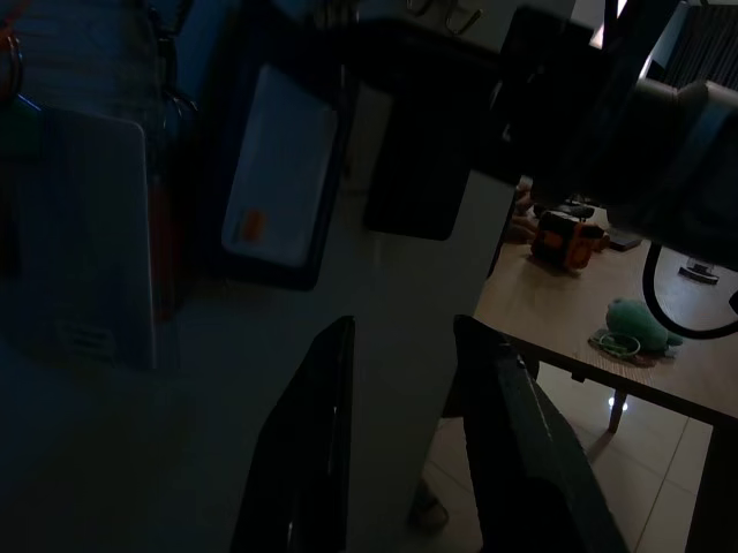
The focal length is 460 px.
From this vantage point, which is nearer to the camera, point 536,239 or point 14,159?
point 14,159

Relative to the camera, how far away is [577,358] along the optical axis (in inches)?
20.88

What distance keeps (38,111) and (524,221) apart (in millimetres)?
864

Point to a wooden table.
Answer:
[575,311]

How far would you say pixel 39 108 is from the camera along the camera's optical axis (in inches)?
5.12

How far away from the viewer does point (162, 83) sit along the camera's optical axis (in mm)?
160

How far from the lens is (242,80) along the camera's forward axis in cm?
17.9

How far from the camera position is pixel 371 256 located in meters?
0.319

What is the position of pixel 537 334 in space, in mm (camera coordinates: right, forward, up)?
(210, 572, -73)

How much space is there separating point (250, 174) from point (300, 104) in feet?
0.132

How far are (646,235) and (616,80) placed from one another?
0.069 meters

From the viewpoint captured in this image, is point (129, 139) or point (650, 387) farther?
point (650, 387)

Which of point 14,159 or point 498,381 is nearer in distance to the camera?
point 498,381

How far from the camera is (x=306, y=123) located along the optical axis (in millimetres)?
212

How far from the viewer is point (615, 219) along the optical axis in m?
0.193

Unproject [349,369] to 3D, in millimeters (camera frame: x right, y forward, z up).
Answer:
(-4, 95, -19)

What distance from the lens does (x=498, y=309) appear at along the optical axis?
0.631 metres

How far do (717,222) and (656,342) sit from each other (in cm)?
44.8
